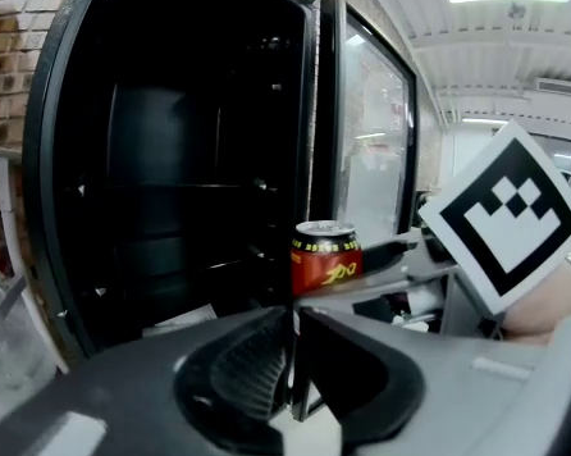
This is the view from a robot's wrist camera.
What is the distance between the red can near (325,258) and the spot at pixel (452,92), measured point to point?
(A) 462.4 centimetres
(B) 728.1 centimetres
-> A
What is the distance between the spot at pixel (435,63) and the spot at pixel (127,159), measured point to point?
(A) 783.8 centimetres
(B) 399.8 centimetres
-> B
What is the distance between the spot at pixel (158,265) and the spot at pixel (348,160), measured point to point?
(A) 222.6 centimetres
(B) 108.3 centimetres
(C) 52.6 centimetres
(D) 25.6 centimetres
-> C
